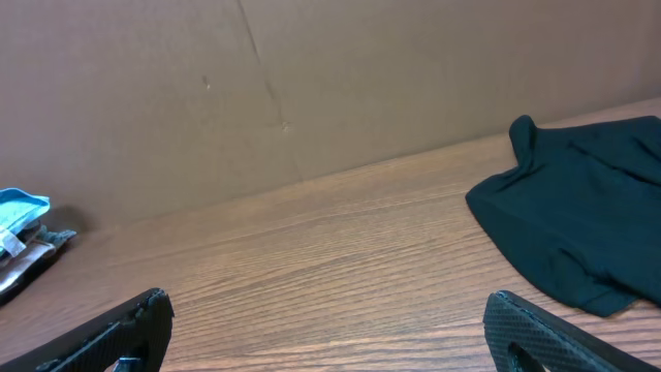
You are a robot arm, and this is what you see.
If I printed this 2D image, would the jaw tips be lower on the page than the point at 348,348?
no
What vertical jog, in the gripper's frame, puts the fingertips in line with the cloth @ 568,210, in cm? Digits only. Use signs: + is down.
+10
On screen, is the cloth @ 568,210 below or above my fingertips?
above
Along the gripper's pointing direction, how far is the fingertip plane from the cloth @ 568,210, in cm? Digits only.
24
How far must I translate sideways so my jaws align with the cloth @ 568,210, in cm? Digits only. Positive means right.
+26
